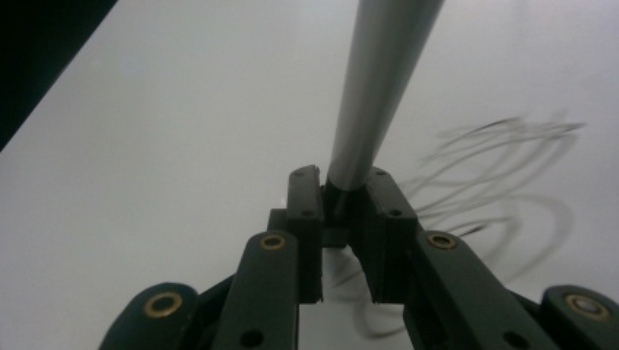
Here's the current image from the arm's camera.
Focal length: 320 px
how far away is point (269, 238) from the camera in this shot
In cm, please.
7.4 centimetres

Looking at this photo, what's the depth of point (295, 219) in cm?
7.9 centimetres

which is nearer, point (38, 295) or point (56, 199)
point (38, 295)

